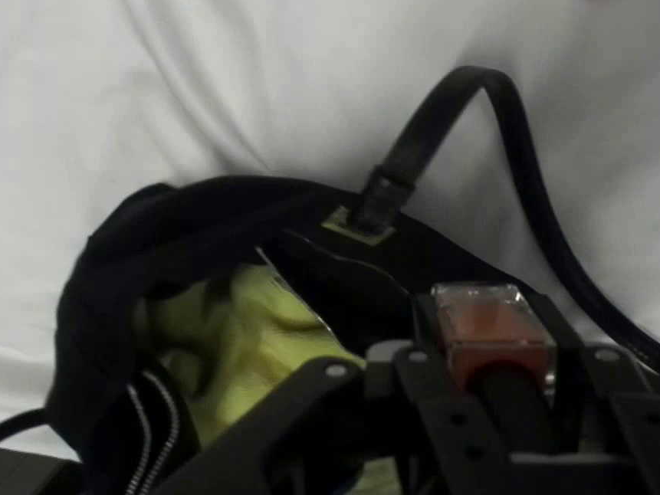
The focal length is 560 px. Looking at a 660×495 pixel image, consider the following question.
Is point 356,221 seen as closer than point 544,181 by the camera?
Yes

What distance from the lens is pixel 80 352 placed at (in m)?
0.21

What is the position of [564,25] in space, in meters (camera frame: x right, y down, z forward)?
(0.119, -0.112, 0.276)

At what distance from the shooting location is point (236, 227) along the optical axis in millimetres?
218

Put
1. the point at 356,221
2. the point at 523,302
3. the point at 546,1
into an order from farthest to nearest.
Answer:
the point at 546,1 → the point at 356,221 → the point at 523,302

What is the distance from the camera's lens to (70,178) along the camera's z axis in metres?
0.36

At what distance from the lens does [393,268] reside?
0.26m

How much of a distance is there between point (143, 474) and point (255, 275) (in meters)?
0.12

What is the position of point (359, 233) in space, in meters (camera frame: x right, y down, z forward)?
(0.013, -0.006, 0.234)

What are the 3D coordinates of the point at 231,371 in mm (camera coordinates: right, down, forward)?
(-54, 69, 319)

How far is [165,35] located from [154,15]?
0.037 feet

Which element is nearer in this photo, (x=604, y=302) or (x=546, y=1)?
(x=546, y=1)

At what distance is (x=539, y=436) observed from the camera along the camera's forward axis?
4.13 inches

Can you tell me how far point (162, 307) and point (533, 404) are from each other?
24.5 cm

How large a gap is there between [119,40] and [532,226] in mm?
251

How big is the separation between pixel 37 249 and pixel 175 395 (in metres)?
0.21

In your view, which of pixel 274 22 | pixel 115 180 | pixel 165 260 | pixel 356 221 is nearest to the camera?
pixel 165 260

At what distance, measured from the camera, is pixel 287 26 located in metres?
0.30

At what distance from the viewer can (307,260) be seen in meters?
0.27

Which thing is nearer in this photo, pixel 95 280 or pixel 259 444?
pixel 259 444

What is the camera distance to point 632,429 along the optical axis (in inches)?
3.55

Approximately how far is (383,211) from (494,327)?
0.09 metres

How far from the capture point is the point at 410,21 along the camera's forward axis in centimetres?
29.0
